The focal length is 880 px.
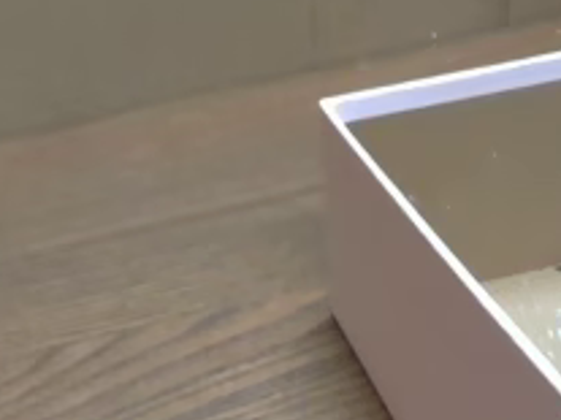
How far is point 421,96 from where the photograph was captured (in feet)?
1.155

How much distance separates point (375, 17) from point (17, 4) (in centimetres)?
25.1

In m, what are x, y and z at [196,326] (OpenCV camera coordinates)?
(-0.039, 0.053, 0.398)

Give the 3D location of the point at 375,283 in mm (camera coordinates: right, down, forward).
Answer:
(32, 26, 323)

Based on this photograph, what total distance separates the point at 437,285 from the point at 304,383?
11.7cm

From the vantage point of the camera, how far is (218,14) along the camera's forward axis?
60.2cm

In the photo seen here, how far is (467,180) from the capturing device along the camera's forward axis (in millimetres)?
375

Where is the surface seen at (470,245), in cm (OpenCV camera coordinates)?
(7.8, 1.5, 39.4)

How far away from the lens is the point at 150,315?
408mm

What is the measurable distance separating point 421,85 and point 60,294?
19.9 centimetres

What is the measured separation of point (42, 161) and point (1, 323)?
0.174m

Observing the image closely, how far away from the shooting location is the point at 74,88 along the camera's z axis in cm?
59.2

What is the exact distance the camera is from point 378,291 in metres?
0.322

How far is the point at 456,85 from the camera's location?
355mm

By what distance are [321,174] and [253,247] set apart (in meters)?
0.080

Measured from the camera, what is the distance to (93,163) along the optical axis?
0.548m

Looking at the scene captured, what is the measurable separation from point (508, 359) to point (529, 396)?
1.1cm

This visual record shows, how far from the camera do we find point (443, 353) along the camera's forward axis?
0.269 meters
